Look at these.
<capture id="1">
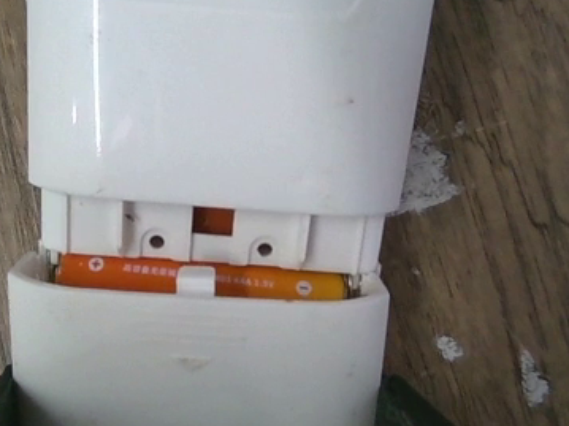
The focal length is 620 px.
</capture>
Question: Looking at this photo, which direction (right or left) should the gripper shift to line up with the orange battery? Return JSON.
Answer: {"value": "left"}

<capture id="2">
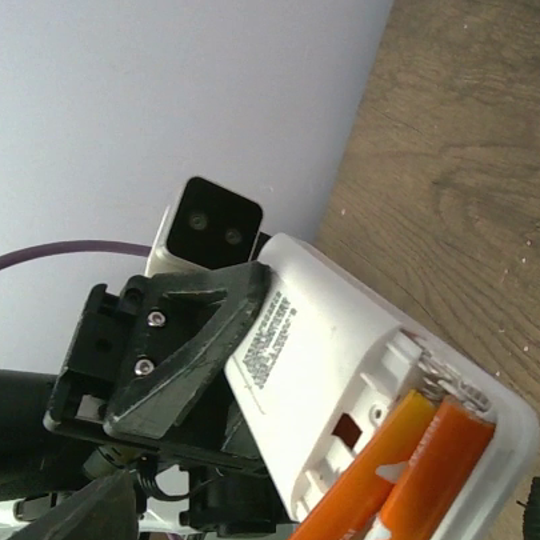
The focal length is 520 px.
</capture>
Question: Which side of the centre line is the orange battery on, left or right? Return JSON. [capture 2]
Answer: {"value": "right"}

